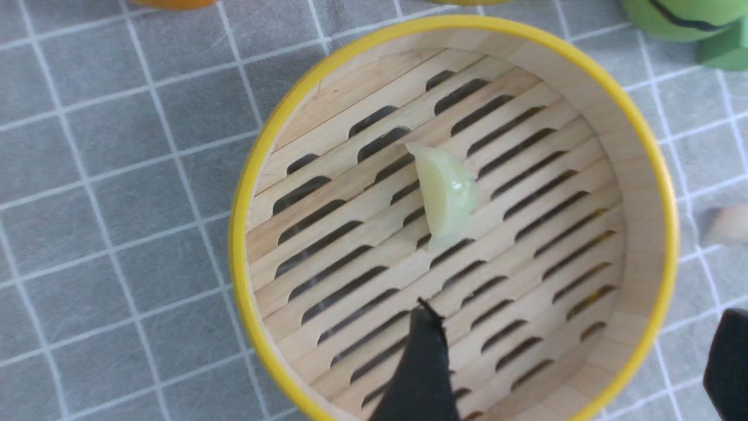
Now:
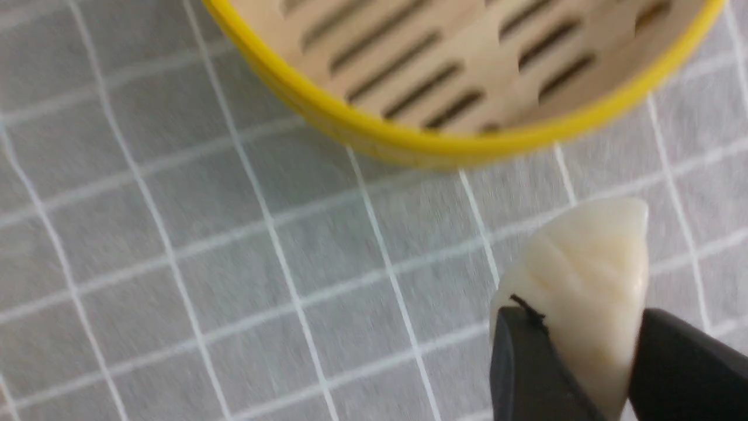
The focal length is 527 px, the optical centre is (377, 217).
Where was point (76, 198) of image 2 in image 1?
out of view
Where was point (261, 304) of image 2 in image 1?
out of view
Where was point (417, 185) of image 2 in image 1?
out of view
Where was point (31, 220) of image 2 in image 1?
out of view
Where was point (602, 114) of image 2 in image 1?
out of view
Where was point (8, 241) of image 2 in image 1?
out of view
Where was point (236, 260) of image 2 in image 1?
out of view
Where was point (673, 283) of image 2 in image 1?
out of view
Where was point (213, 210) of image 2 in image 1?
out of view
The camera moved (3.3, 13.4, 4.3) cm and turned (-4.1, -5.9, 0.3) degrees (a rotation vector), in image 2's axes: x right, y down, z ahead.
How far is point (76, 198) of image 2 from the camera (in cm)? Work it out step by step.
Same point in image 1: out of view, so can't triangulate
Estimated depth ≈ 23.9 cm
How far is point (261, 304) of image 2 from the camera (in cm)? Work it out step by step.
Same point in image 1: out of view, so can't triangulate
Estimated depth ≈ 25.6 cm
